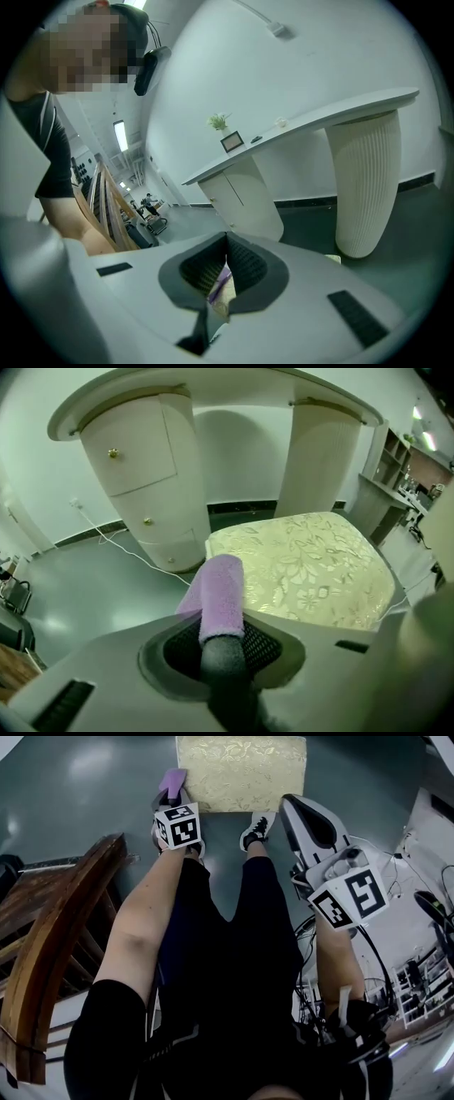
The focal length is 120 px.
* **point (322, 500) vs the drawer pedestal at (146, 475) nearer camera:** The drawer pedestal at (146, 475).
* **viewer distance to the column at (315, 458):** 335 mm.
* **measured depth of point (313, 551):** 171 mm.
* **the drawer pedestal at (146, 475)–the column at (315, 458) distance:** 563 mm.
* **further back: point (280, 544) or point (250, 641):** Point (280, 544).
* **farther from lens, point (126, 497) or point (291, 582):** Point (126, 497).
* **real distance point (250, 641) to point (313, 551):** 163 mm.
